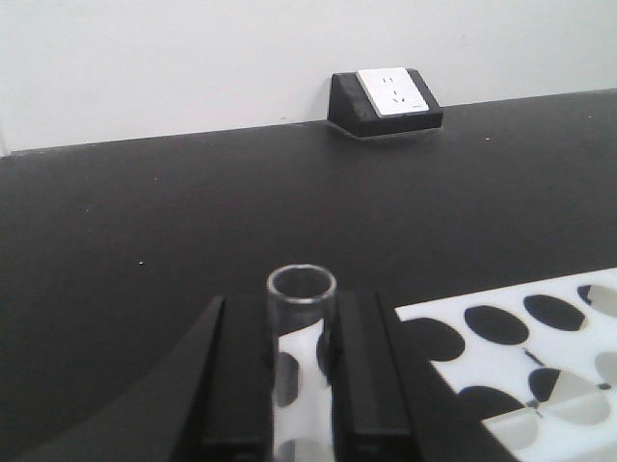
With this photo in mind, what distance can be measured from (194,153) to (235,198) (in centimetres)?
12.9

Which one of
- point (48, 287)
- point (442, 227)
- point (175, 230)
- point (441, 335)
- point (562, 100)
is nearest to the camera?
point (441, 335)

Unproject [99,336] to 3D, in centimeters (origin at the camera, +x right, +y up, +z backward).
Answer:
(-12.4, -7.9, -29.8)

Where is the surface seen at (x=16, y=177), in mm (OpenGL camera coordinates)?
(-288, 33, -489)

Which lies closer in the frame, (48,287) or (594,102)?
(48,287)

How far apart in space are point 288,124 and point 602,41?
0.683 meters

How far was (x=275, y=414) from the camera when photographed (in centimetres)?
10.9

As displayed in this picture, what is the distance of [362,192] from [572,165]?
30.0 centimetres

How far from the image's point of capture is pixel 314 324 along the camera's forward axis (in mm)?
107

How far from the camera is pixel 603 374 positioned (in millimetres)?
164

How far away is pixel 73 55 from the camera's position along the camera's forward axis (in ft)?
1.751

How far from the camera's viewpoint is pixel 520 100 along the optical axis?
887mm

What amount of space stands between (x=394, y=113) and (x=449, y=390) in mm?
614

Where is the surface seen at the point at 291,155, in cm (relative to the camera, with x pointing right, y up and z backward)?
(-0.8, 6.7, -58.8)

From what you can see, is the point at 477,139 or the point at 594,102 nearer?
the point at 477,139

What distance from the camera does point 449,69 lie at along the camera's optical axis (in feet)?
2.591

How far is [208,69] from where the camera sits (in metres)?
0.609

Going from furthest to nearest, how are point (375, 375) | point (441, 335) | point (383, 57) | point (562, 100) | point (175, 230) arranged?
point (562, 100) → point (383, 57) → point (175, 230) → point (441, 335) → point (375, 375)

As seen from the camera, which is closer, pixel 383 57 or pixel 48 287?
pixel 48 287

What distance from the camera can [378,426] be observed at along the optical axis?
0.079 metres

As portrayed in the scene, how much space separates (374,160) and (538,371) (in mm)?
440

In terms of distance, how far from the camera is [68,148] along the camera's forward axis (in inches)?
22.15

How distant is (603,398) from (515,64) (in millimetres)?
819
